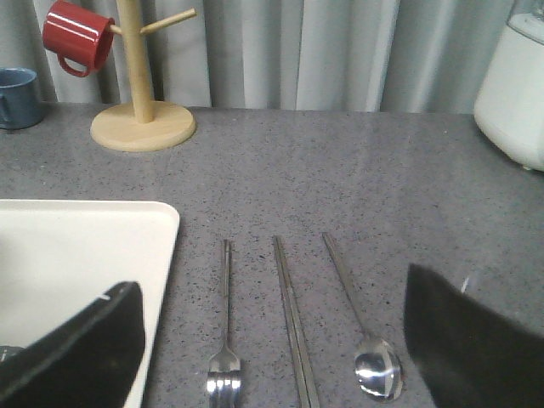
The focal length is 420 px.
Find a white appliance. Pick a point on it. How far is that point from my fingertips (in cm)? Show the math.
Where the fingertips would meet: pixel (280, 309), depth ~ 11.7 cm
White appliance: pixel (514, 85), depth ~ 54.0 cm
Forward = object depth - fingertip depth = 54.0 - 11.7 = 42.3 cm
Right of the fingertips ~ 31.1 cm
Down from the fingertips ~ -17.1 cm
Total distance = sqrt(forward**2 + right**2 + down**2) = sqrt(42.3**2 + 31.1**2 + (-17.1)**2) = 55.2 cm
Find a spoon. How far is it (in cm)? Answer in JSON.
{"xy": [365, 341], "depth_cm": 34.4}
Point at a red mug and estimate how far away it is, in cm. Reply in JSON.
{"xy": [77, 38], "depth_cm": 52.0}
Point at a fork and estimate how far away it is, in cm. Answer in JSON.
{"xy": [225, 341], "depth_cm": 33.2}
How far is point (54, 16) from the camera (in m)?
0.514
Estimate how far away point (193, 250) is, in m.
0.422
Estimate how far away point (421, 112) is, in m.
0.725
